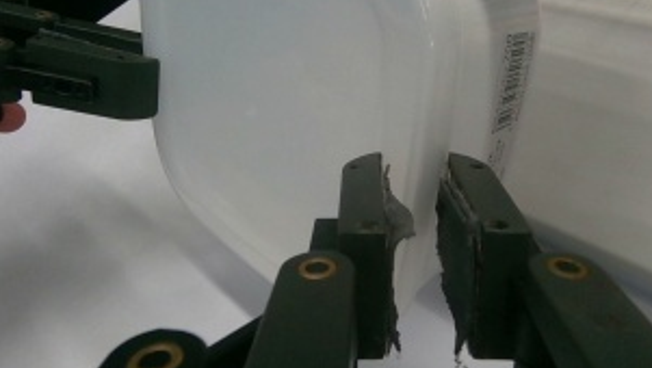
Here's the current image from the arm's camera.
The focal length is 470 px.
far object the surface at [553, 89] vs the surface at [575, 362] ... the surface at [553, 89]
distance the surface at [553, 89] to the surface at [575, 362] ... 19 centimeters
depth of the surface at [150, 239] ... 27 centimeters
straight-line distance the surface at [150, 239] to the surface at [85, 89] ... 12 centimeters
closer to viewer the surface at [85, 89] vs the surface at [317, 200] ... the surface at [317, 200]
3D distance between the surface at [317, 200] and the surface at [63, 243] ... 21 centimeters
farthest of the surface at [63, 243] and the surface at [96, 81] ... the surface at [63, 243]
